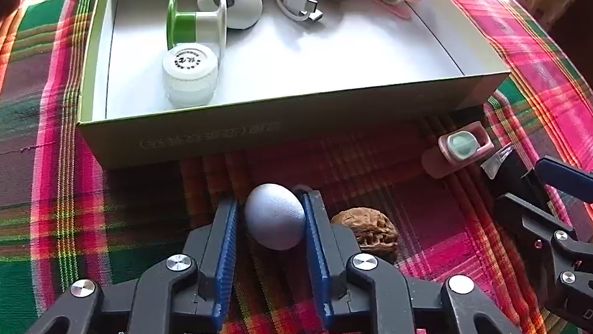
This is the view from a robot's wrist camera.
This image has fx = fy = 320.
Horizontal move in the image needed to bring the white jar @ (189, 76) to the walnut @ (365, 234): right.
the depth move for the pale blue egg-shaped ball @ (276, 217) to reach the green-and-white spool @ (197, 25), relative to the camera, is farther
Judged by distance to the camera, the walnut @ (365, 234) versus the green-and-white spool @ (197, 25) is closer.
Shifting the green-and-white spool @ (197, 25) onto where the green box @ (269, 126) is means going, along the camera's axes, 1.5 inches to the right, 2.0 inches down and 0.9 inches back.
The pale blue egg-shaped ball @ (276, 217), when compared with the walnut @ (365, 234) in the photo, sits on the left.
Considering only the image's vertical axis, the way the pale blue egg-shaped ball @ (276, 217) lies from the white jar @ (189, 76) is down.
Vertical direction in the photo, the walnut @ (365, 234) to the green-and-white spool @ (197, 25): up.
